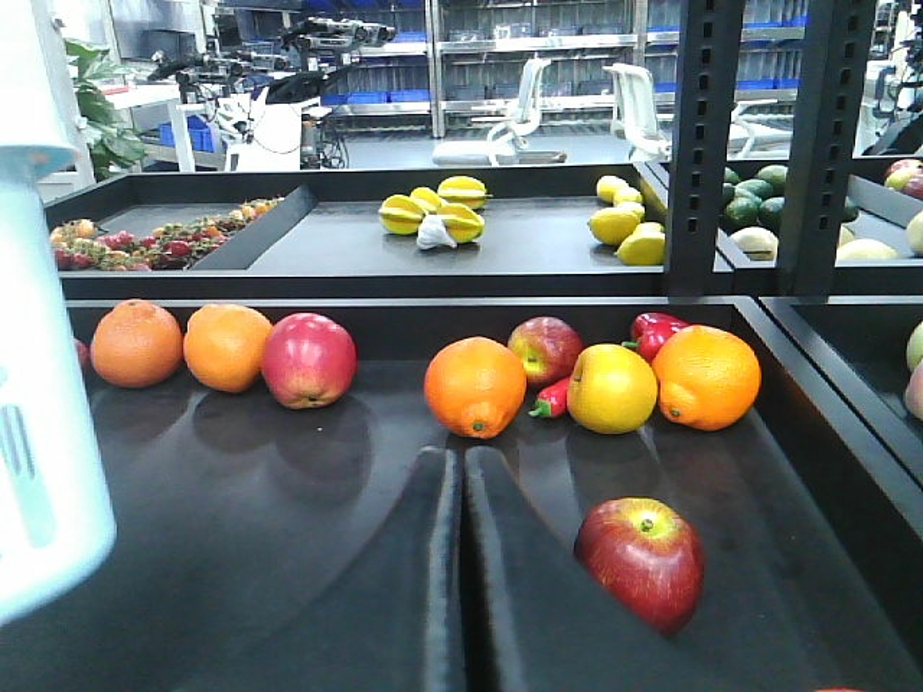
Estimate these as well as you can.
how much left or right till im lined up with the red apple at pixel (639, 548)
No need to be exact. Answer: right 10 cm
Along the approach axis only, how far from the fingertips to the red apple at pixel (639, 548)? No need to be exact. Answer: 24 cm
